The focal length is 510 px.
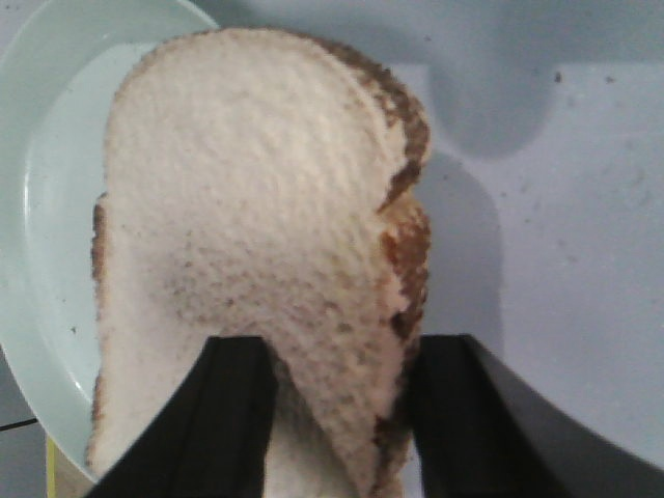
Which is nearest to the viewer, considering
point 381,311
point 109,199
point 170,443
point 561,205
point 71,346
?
point 170,443

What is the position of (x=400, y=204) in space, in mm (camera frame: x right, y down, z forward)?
(14, -6, 103)

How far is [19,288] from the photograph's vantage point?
0.775 ft

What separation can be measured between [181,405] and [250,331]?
0.036 meters

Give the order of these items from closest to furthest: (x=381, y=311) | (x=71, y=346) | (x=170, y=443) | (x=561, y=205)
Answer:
(x=170, y=443) → (x=381, y=311) → (x=561, y=205) → (x=71, y=346)

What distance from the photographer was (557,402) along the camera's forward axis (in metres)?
0.127

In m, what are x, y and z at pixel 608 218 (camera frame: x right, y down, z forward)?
(0.064, -0.004, 0.118)

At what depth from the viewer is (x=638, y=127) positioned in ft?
0.371

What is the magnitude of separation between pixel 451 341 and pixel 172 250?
0.076 m

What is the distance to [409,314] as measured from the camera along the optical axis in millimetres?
103

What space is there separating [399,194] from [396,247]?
1.1 cm

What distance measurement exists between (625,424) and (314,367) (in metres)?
0.074

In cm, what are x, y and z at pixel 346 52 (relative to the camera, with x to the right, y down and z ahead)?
(0.4, -3.9, 10.9)

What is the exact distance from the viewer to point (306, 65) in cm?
10.5

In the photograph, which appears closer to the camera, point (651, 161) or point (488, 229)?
point (651, 161)

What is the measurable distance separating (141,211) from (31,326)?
135 millimetres

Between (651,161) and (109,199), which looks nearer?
(651,161)

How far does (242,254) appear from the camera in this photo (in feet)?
0.401

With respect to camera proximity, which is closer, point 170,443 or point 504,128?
point 170,443

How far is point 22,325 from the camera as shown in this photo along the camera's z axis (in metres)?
0.234

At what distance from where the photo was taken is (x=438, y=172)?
0.452ft

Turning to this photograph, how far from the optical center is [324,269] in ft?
0.356

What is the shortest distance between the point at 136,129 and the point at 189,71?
2.5 cm
